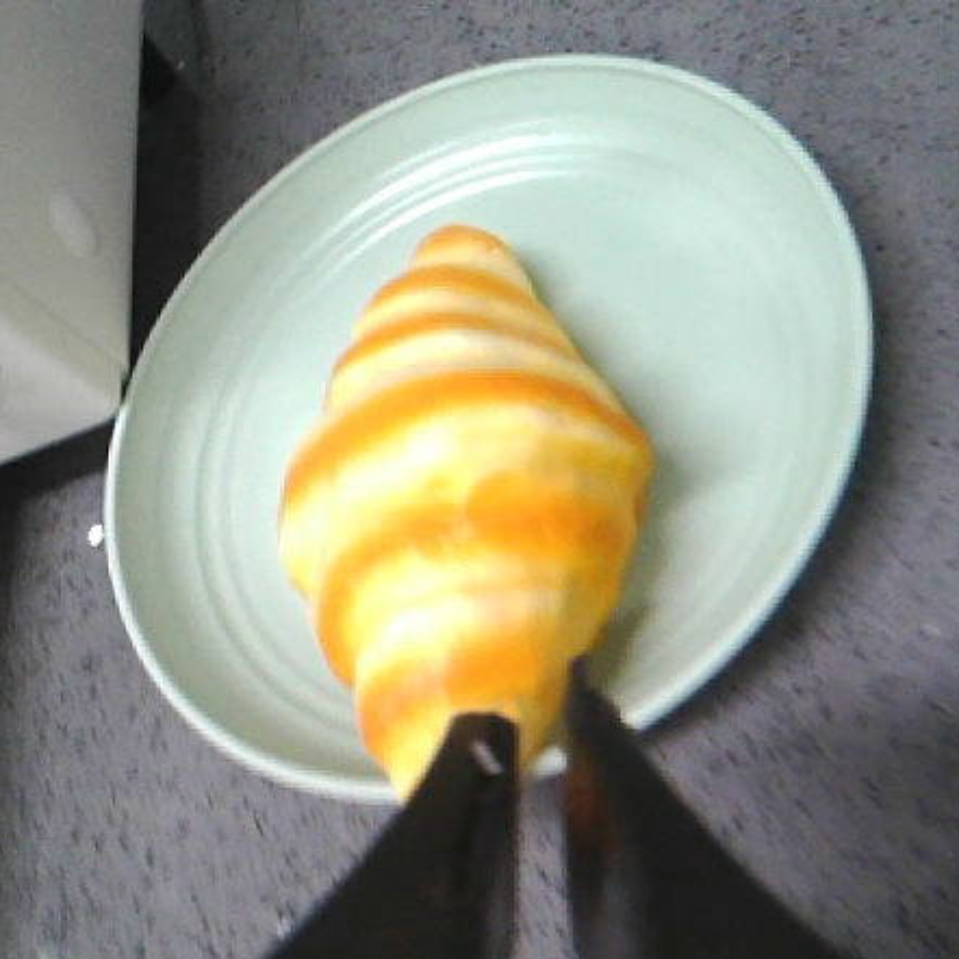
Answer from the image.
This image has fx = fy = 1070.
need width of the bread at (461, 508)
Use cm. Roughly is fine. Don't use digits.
Seven centimetres
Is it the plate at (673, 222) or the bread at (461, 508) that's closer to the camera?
The bread
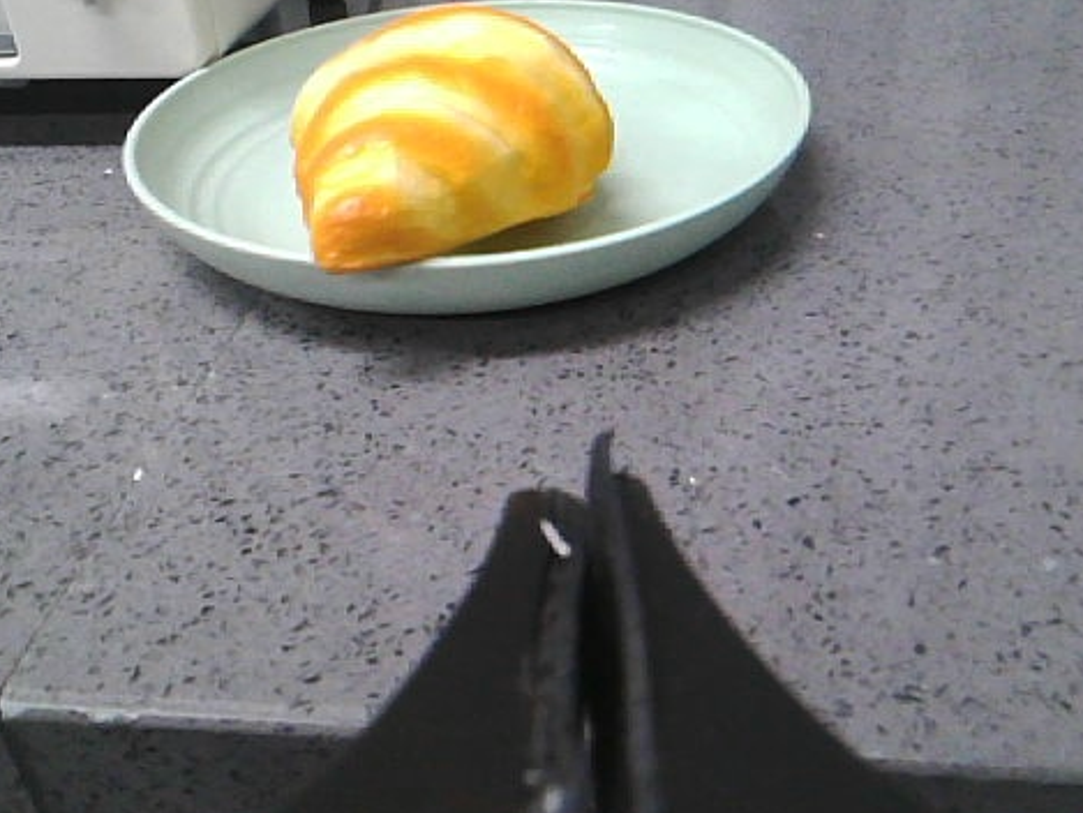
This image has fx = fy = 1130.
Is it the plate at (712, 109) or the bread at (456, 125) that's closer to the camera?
The bread
